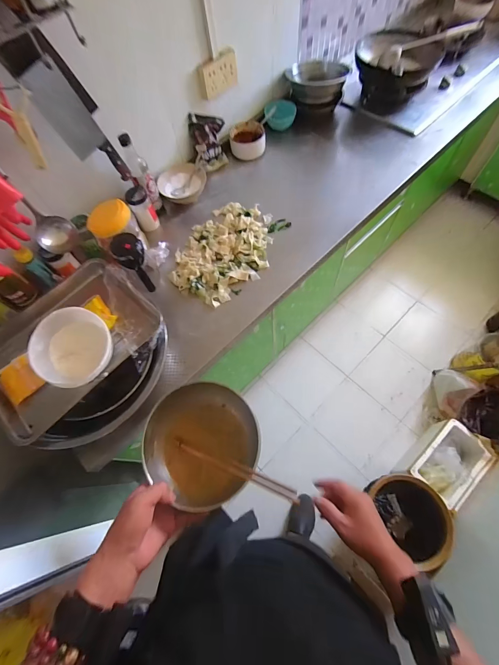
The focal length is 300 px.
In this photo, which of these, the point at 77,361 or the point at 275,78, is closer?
the point at 77,361

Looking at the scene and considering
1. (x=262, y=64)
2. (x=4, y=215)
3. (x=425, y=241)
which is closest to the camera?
(x=4, y=215)

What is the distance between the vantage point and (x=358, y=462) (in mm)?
1349

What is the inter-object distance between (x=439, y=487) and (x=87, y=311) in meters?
1.282

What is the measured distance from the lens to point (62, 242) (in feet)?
2.606

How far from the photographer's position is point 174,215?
41.85 inches

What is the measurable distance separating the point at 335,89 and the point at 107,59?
0.791 metres

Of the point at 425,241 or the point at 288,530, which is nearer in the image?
the point at 288,530

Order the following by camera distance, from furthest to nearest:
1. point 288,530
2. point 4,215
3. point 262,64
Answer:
1. point 288,530
2. point 262,64
3. point 4,215

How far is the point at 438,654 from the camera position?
32.6 cm

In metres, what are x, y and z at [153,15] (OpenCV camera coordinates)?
(-0.230, -0.759, 0.725)

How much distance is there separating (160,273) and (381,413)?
111.4 centimetres

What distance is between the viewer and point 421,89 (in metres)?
1.130

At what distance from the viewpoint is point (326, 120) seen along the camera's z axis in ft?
3.813

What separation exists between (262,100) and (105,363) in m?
1.069

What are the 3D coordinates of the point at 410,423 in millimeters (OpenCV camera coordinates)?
(731, 413, 1377)

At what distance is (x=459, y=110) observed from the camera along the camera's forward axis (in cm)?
108.8

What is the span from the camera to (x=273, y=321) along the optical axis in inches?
42.63

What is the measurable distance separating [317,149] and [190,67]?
1.685 feet

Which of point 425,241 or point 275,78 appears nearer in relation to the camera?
point 275,78

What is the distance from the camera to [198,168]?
0.999 meters

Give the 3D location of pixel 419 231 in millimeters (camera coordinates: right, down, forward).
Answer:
(1079, -640, 1925)

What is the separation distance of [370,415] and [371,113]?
1259 millimetres
